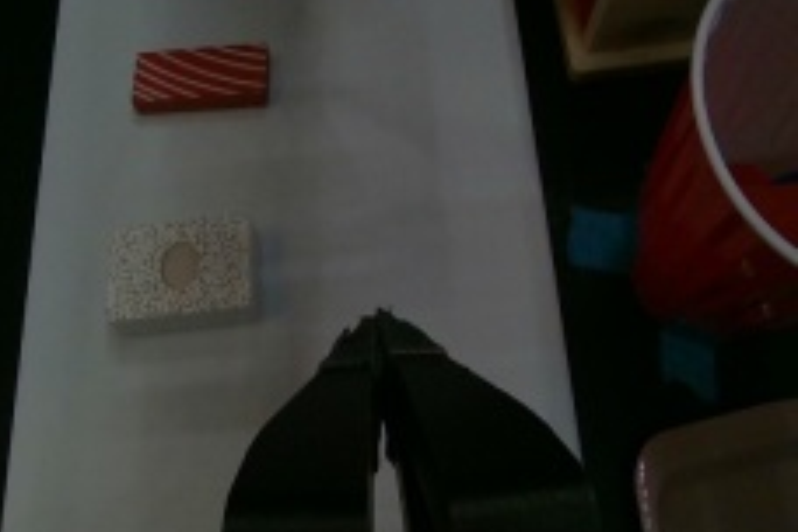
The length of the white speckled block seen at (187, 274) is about seven centimetres.
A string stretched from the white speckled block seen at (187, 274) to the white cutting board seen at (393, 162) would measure eleven centimetres.
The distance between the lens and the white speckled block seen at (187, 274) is twenty-six centimetres.
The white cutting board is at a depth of twenty-nine centimetres.
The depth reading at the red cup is seventeen centimetres.
